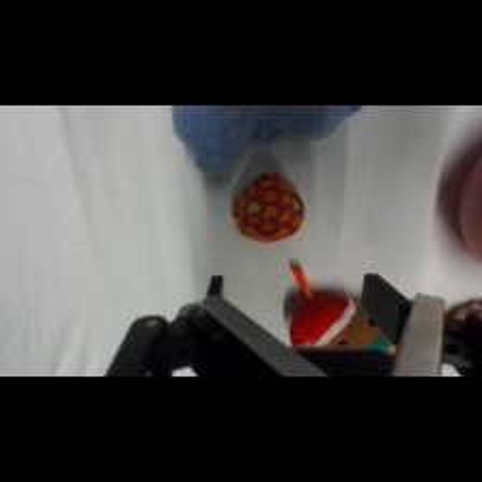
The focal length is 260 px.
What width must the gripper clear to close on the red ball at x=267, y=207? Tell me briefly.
I'd put it at 6.0 centimetres.
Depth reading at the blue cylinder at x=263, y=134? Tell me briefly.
22.0 centimetres.
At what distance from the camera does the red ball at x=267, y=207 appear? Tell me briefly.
22.4 centimetres, roughly.
